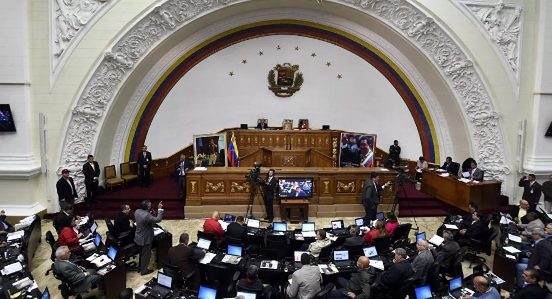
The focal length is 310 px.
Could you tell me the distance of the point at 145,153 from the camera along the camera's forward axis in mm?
10336

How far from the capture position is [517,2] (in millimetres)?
9516

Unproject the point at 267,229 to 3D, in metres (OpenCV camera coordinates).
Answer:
(-0.16, 1.60, 6.26)

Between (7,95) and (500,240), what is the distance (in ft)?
39.5

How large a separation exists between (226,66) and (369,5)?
6192mm

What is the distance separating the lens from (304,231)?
20.1 feet

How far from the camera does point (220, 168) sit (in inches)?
348

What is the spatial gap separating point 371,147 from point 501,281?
7.09m

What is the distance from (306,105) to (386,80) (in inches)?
140

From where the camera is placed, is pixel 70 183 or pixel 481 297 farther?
pixel 70 183

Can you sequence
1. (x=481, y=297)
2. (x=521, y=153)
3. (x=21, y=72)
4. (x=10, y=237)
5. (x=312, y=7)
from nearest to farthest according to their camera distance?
(x=481, y=297) < (x=10, y=237) < (x=21, y=72) < (x=521, y=153) < (x=312, y=7)

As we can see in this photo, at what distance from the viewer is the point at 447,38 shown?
978 cm

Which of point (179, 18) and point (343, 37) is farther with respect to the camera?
point (343, 37)

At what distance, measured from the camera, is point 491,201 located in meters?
8.85

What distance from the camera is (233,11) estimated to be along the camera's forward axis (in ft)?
36.6

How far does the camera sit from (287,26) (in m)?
12.8

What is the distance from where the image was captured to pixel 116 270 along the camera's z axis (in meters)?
4.85

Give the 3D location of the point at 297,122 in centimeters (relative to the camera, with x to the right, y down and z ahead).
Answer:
(101, -125, 1432)

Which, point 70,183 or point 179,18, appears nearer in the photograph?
point 70,183

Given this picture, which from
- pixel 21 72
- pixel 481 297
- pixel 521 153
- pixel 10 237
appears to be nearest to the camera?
pixel 481 297

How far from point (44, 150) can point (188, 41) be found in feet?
19.4

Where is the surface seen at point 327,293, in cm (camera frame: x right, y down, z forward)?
(69, 192, 416)

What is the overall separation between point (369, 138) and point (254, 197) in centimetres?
546
